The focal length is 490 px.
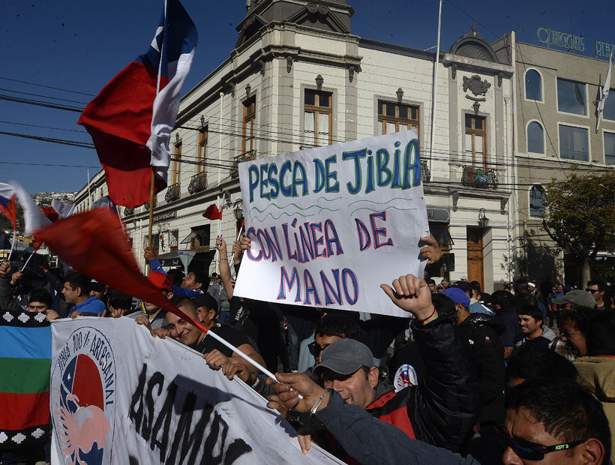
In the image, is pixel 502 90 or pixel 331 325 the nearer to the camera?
pixel 331 325

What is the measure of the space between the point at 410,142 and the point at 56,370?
313cm

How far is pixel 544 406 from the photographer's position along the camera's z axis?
161 centimetres

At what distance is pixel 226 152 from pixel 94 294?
14063mm

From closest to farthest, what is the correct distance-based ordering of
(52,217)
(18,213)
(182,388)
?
(182,388) → (52,217) → (18,213)

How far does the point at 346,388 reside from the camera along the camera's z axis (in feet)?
7.56

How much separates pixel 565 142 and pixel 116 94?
21274 mm

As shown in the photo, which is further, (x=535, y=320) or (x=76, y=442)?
(x=535, y=320)

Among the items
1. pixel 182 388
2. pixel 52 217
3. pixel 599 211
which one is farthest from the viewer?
pixel 599 211

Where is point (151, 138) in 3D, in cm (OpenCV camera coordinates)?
(-149, -90, 468)

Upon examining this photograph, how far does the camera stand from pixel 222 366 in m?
2.37

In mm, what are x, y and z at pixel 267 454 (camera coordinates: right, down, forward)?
(-163, 906, 2002)

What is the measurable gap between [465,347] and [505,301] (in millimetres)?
5005

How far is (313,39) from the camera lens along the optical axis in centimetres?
1738

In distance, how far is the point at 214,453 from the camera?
224 cm

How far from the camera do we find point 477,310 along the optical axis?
620 centimetres

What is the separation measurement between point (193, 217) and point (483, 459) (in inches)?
865

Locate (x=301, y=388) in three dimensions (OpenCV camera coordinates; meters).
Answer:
(-0.02, 0.53, 1.68)

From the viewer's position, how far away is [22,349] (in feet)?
13.0

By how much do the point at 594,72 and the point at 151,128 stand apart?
23311mm

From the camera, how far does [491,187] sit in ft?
64.6

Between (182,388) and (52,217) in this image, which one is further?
(52,217)

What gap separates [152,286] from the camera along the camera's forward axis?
5.38 feet
